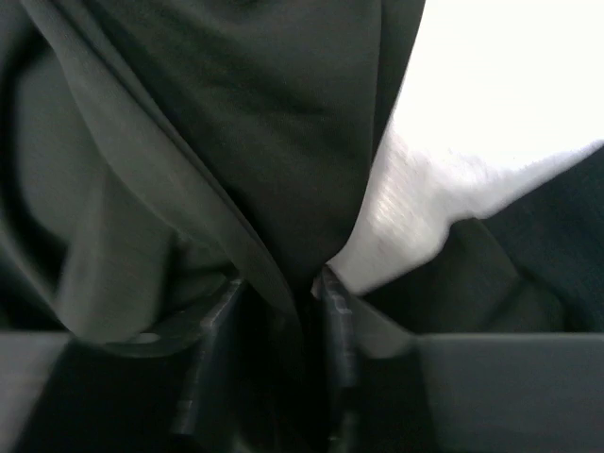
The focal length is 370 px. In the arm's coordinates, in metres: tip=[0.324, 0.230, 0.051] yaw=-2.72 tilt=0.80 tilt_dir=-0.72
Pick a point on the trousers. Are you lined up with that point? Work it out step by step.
Trousers: at (236, 113)
Where the gripper would land, going straight down: (286, 273)
Offset right in the picture ≈ -0.012 m
Offset up in the picture ≈ 0.060 m
Picture right, in the arm's axes = (cos(yaw), sin(yaw)) = (cos(-2.72), sin(-2.72)) = (-0.912, -0.409)
Picture up, in the arm's axes = (-sin(yaw), cos(yaw)) = (0.409, -0.912)
Move = offset right × picture right + offset up × picture up = -0.012 × (-0.912, -0.409) + 0.060 × (0.409, -0.912) = (0.035, -0.050) m
New position = tip + move = (0.324, 0.230) + (0.035, -0.050) = (0.359, 0.180) m
Distance to move = √(0.035² + (-0.050)²) = 0.061 m
Lined up (within 0.02 m)? 0.061 ≥ 0.02, so no
